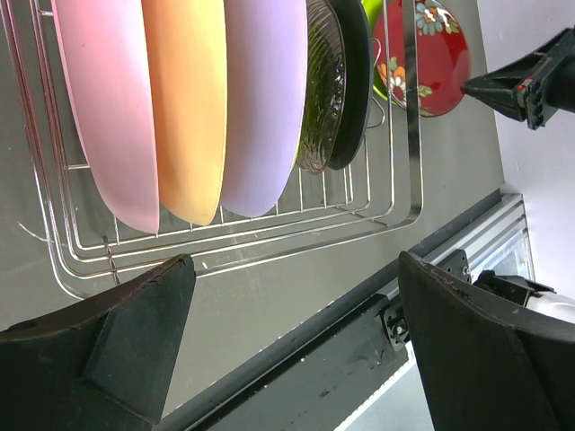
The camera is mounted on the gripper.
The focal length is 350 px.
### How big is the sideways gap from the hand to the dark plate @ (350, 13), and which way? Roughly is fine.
right by 4 centimeters

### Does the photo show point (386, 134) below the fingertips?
no

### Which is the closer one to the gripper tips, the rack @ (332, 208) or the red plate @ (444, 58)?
the rack

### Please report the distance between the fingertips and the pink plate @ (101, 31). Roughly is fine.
about 11 centimeters

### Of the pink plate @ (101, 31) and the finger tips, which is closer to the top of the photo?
the pink plate @ (101, 31)

